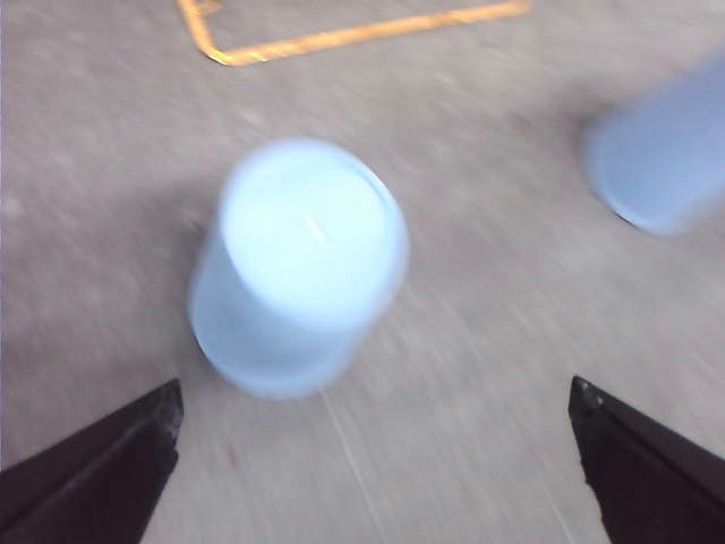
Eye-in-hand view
Query: How much distance lies between the surface at (323, 383) and the surface at (663, 224), point to point? Tell me briefly.
Result: I get 24.7 cm.
Query: What distance separates the surface at (395, 489) from the camera? Tell me briefly.
Result: Around 25.3 cm.
Query: Please tell me the depth of the surface at (278, 494) as seen from the camera. Tell me briefly.
Result: 23.8 cm.
Query: How long would a straight line from the surface at (395, 489) to the surface at (278, 494) be? Tell me briefly.
Result: About 5.7 cm apart.
